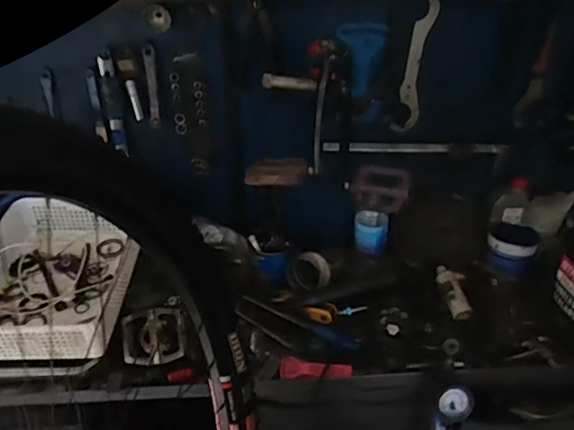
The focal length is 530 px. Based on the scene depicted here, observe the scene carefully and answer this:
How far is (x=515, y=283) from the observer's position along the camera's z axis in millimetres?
1066

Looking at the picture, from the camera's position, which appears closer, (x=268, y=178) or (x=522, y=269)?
(x=268, y=178)

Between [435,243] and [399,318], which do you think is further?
[435,243]

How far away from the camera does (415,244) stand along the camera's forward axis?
1171 millimetres

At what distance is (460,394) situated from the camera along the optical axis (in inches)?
31.61

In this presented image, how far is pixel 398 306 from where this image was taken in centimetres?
101.5

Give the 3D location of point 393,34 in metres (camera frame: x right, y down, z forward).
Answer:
(0.211, -0.357, 1.040)

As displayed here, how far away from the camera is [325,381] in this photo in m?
0.867

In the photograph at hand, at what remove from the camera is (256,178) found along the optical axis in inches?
32.10

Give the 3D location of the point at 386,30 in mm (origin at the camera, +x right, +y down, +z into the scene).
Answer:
(194, -362, 1028)

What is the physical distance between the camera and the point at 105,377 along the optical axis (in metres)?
0.872

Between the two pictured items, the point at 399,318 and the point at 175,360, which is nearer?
the point at 175,360

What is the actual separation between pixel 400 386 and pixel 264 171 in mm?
430

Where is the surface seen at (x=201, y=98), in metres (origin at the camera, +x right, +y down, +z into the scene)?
(-0.171, -0.233, 1.052)

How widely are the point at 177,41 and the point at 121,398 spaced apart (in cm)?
64.8

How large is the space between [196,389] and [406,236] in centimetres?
58.5

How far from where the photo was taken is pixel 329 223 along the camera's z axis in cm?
123.2

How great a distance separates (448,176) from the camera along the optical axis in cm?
116.2

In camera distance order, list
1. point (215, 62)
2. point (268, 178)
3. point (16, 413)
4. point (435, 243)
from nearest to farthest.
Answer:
point (268, 178), point (16, 413), point (215, 62), point (435, 243)

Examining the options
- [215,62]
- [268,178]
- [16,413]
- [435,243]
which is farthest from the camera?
[435,243]

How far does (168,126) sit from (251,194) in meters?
0.244

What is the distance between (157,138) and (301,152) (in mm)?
298

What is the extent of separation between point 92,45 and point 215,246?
474 millimetres
